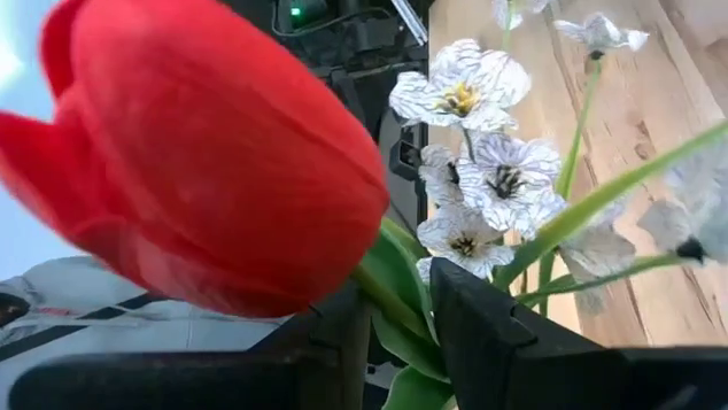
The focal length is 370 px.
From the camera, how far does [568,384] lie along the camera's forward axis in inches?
1.73

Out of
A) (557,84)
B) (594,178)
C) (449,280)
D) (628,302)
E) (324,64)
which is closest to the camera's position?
(449,280)

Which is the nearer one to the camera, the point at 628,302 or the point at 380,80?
the point at 628,302

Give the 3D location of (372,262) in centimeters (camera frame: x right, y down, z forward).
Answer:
(0.2, 1.4, 9.2)

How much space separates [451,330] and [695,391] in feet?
0.169

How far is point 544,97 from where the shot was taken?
1.335 ft

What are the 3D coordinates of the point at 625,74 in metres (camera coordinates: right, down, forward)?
(0.239, -0.120, 0.332)

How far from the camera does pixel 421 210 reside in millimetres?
531

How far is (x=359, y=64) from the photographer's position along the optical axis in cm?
52.5

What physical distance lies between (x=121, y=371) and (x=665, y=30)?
43.3 centimetres

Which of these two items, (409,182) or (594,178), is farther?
(409,182)

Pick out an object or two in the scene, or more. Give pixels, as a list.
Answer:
- red tulip (214, 160)

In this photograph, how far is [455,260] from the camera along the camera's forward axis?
108mm

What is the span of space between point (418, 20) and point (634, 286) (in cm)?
66.4

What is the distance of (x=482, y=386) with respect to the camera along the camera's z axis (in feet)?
0.226

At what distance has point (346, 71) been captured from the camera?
52.1cm

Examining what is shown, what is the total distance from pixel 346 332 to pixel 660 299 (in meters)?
0.277

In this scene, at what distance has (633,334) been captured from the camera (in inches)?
9.93
